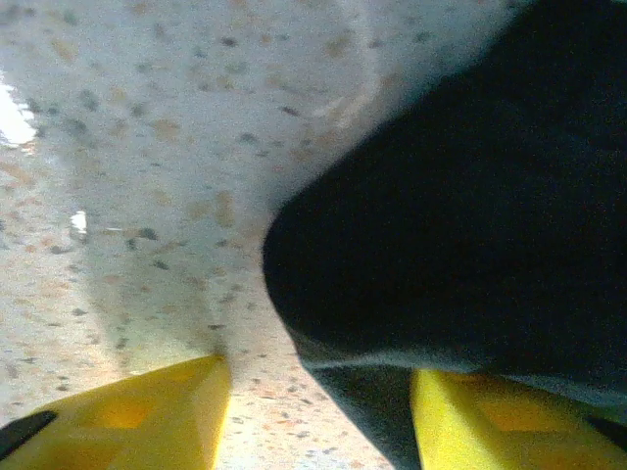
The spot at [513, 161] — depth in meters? 0.068 meters
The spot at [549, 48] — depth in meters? 0.063 meters
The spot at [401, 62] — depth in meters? 0.063 meters
